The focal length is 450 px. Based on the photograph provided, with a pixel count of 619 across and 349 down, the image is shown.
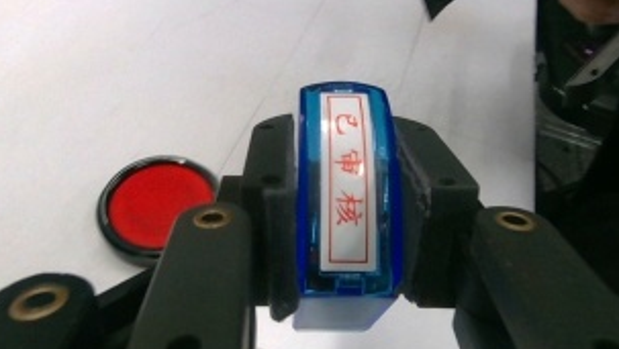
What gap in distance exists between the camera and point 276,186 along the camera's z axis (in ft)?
0.273

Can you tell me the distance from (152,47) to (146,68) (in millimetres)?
25

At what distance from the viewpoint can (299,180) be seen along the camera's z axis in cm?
9.0

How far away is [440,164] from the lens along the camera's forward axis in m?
0.091

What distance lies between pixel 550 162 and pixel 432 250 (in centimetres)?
127.2

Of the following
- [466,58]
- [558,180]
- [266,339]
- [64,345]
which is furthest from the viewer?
[558,180]

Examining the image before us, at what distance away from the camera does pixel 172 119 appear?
30.2 cm

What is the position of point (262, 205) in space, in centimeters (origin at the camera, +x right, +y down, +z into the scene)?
(-0.9, 0.6, 8.3)

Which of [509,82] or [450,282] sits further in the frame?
[509,82]

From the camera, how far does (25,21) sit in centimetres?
34.9

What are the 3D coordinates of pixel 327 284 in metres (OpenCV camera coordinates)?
(0.004, 0.022, 0.088)

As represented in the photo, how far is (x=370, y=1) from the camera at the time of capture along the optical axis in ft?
1.407

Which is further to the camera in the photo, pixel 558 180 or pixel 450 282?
pixel 558 180

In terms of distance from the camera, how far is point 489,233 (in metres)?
0.075

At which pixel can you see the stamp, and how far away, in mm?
(346,196), 87 mm

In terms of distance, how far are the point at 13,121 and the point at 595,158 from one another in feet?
1.595

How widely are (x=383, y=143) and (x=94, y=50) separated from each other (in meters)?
0.315

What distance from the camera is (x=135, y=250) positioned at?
225 mm
